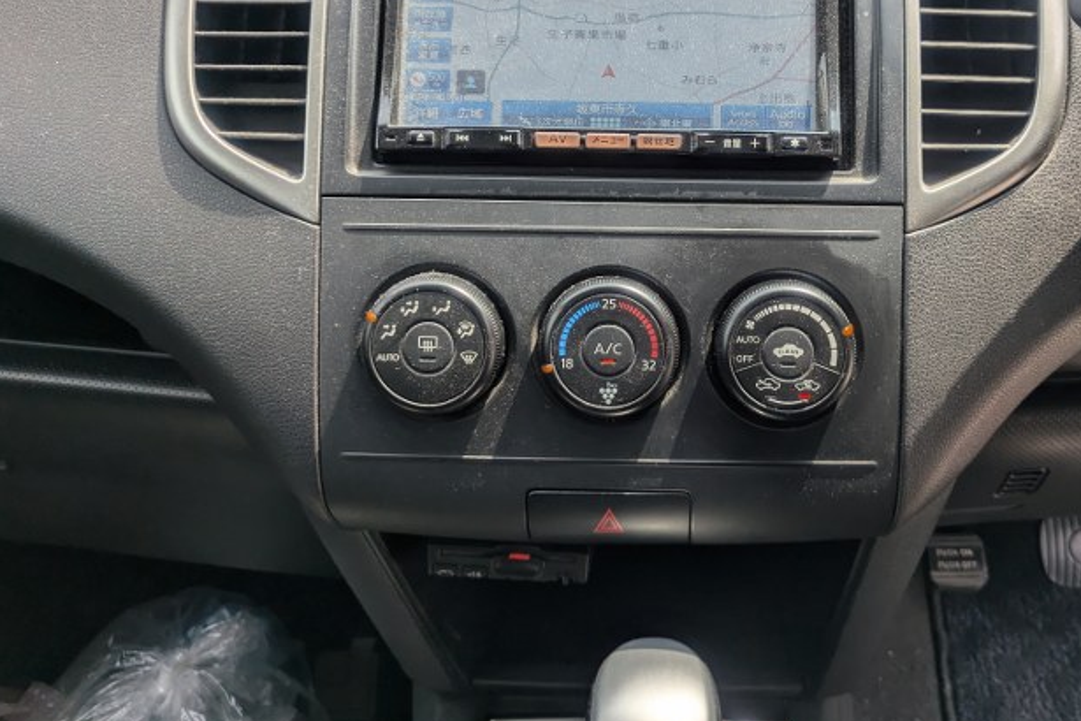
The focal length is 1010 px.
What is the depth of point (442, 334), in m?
0.36
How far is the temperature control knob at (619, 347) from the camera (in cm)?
36.9
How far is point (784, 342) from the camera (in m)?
0.36
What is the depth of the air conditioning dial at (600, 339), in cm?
36.9
